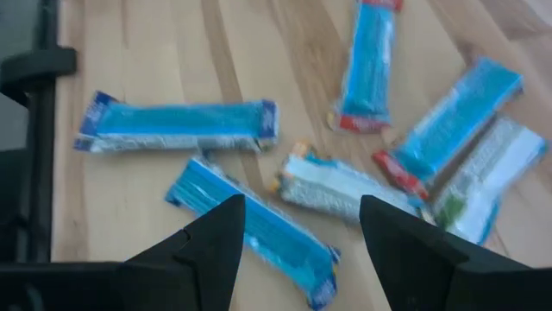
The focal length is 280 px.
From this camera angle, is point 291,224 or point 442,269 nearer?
point 442,269

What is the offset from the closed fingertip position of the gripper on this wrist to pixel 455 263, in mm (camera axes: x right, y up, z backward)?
(27, -4, 51)

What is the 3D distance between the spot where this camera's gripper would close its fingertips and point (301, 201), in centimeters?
6.1

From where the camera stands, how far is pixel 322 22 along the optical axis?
0.239 m

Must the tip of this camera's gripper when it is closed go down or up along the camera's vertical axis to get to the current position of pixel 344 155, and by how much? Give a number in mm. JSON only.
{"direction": "up", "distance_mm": 20}

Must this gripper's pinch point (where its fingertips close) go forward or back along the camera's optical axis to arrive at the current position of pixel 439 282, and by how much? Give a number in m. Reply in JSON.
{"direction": "back", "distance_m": 0.047}

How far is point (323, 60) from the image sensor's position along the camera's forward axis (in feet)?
0.734

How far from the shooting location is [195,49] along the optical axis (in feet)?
0.763

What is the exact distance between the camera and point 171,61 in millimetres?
229

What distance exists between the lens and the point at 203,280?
6.3cm

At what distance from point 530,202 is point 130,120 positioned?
0.870 ft

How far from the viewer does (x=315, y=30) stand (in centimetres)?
23.6

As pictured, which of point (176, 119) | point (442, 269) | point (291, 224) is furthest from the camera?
point (176, 119)

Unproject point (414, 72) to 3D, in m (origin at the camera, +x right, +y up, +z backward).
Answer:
(0.107, 0.066, -0.217)

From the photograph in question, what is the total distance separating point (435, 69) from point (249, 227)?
0.186 m

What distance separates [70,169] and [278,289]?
0.545ft

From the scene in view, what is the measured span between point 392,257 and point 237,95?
16.7 cm

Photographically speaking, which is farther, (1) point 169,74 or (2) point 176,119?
(1) point 169,74

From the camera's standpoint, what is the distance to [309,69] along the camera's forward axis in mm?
222

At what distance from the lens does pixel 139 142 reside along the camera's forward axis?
7.17 inches

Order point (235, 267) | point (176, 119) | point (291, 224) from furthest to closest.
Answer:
point (176, 119), point (291, 224), point (235, 267)

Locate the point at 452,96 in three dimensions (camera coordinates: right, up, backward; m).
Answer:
(0.119, 0.041, -0.189)

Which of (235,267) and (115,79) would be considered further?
(115,79)

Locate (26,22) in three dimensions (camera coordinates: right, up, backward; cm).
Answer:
(-22.5, 12.0, -24.9)

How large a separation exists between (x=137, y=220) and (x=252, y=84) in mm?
127

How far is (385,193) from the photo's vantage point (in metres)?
0.166

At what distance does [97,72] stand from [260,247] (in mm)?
197
